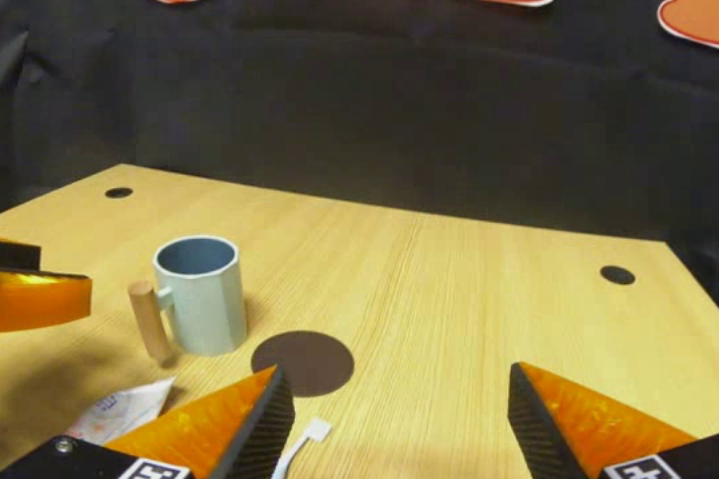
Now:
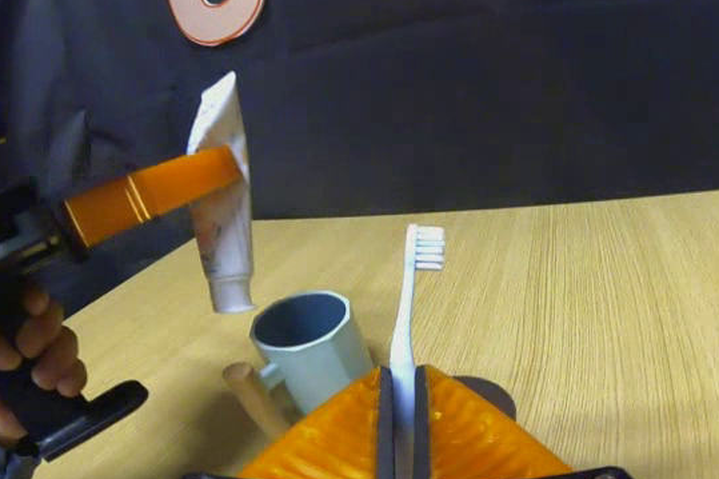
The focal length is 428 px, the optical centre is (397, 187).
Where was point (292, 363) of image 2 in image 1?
[184, 289]
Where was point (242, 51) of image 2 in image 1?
[188, 14]
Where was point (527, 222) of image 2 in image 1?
[393, 222]
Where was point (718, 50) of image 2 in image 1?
[603, 113]
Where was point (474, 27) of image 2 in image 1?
[396, 48]
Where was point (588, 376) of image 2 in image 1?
[415, 348]
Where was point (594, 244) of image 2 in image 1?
[445, 251]
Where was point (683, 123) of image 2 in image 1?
[552, 167]
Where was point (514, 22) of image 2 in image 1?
[432, 51]
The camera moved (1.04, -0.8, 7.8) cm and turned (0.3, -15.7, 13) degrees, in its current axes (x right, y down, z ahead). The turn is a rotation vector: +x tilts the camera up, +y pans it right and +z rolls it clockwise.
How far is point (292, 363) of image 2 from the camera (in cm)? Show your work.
Same point in image 1: (184, 289)
Lens distortion: too large to triangulate
Estimated depth ≈ 23.4 cm
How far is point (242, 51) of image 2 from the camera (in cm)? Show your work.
Same point in image 1: (188, 14)
Lens distortion: too large to triangulate
Estimated depth ≈ 66.0 cm
